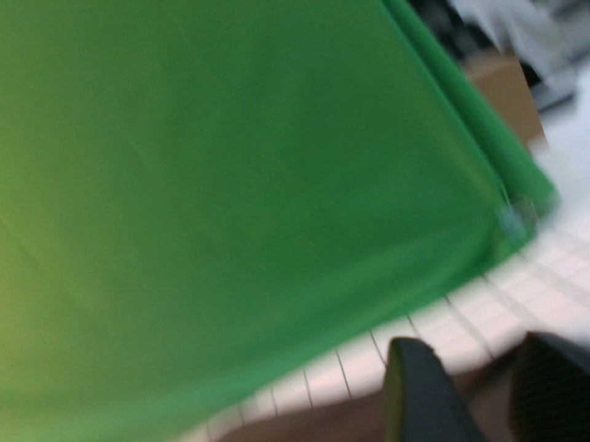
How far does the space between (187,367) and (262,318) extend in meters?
0.10

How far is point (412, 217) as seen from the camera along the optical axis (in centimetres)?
61.5

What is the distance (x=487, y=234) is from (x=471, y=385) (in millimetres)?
204

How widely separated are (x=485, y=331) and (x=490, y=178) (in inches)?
7.05

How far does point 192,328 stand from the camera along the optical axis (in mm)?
613

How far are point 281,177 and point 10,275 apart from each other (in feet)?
1.01

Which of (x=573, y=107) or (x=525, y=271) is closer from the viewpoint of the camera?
(x=525, y=271)

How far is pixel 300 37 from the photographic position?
1.844 feet

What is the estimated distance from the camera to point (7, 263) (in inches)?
22.93

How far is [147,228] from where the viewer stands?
0.58 metres

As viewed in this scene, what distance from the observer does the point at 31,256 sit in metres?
0.58

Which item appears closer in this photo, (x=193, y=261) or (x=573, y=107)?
(x=193, y=261)

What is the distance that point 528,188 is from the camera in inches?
24.86

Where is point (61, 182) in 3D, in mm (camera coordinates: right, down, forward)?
(-242, -40, 567)

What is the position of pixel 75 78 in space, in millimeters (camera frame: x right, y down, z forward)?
(-218, -141, 548)

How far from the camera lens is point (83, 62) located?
0.55 metres

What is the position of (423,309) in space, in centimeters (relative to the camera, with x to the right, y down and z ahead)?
(14.1, 9.8, 61.8)

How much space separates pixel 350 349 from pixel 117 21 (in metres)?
0.42

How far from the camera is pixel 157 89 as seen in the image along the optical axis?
1.826 ft

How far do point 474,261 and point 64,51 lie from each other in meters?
0.48
